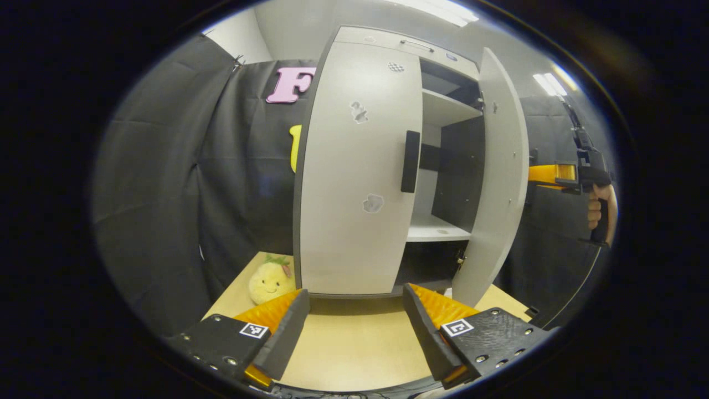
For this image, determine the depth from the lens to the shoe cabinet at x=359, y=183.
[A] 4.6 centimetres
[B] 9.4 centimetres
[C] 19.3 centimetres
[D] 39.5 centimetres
[D] 39.5 centimetres
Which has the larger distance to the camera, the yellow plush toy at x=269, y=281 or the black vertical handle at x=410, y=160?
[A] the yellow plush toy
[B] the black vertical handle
[A] the yellow plush toy
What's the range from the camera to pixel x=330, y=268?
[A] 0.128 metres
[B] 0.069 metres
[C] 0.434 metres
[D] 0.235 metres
[C] 0.434 metres
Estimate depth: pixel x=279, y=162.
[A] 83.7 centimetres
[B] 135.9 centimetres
[A] 83.7 centimetres
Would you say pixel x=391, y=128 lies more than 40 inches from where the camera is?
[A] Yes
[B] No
[B] No
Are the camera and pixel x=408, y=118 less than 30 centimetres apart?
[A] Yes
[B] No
[B] No
